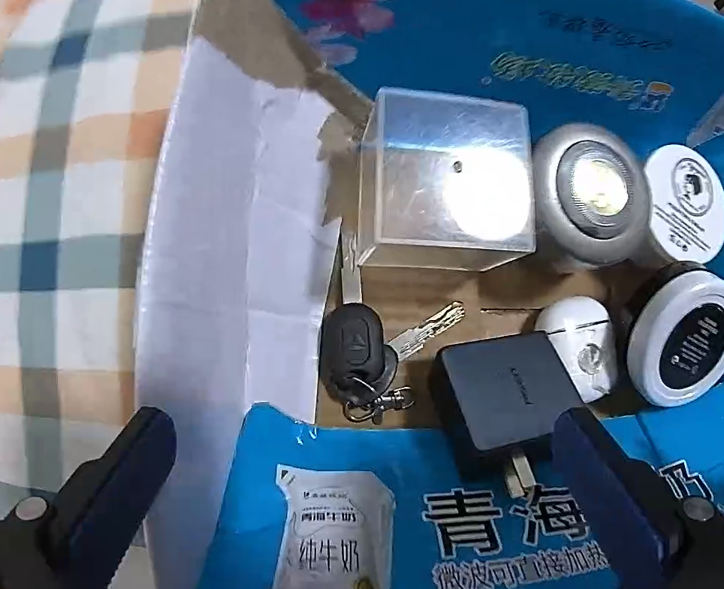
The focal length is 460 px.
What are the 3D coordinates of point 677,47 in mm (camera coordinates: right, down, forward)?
(153, -117, 159)

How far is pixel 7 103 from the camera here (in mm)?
218

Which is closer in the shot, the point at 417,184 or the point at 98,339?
the point at 417,184

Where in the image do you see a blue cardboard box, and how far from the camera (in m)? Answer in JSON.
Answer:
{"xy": [598, 27], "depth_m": 0.159}

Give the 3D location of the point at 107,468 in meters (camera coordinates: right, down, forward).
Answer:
(-0.052, 0.036, 0.078)

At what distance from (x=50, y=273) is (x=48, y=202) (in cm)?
4.2

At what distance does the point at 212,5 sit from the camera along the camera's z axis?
126mm

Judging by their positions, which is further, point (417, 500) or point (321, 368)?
point (321, 368)

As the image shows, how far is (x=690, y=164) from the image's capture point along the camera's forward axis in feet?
0.644

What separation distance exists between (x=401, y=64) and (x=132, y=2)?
200 mm

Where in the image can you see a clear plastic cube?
[449, 178]

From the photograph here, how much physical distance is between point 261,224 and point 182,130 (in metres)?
0.066

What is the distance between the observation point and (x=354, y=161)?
0.731 ft

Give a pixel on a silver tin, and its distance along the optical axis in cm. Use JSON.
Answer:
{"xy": [592, 200], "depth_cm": 18.0}

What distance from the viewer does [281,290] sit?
0.199m

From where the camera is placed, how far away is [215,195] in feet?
0.485

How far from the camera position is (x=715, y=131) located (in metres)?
0.202

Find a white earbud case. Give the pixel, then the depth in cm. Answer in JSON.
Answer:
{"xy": [580, 334], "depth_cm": 20.8}

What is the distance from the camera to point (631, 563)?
0.065 metres

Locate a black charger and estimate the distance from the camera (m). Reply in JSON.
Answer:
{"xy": [500, 388], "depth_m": 0.182}

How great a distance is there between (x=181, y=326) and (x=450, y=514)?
126 millimetres

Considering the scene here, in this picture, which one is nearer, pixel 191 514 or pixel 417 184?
pixel 191 514
